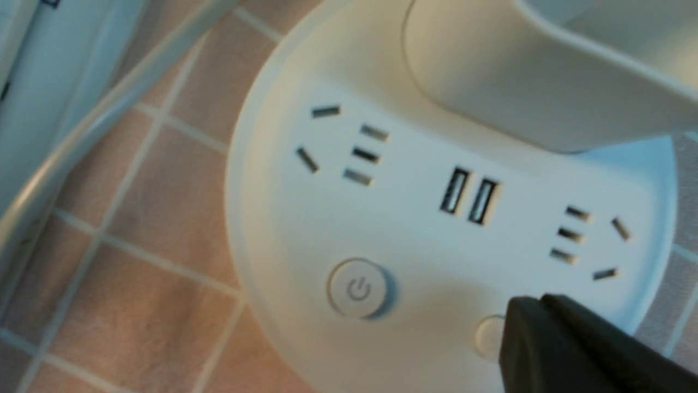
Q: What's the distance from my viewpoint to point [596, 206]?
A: 14.1 centimetres
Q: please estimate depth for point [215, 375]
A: 15.5 centimetres
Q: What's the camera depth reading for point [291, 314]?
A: 13.1 centimetres
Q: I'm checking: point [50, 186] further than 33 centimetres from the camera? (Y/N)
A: N
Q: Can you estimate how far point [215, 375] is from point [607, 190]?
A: 12.9 centimetres
